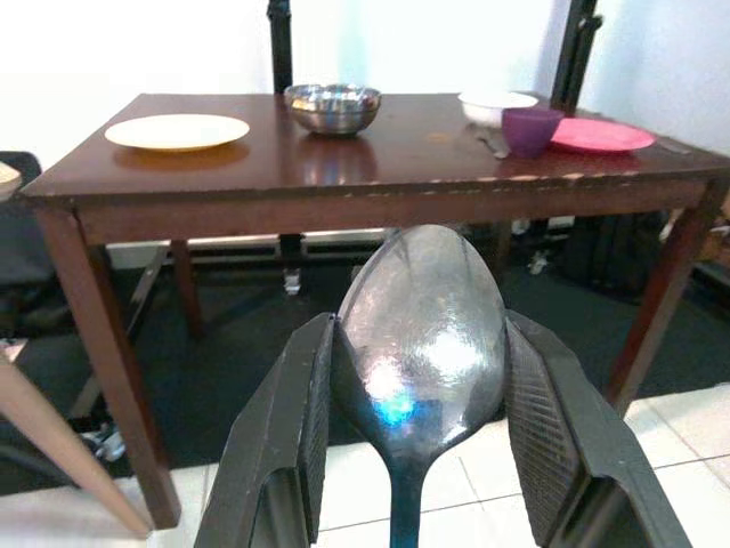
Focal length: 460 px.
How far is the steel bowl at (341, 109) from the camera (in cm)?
76.5
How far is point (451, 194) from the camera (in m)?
0.611
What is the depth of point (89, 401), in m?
0.959
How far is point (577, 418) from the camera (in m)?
0.071
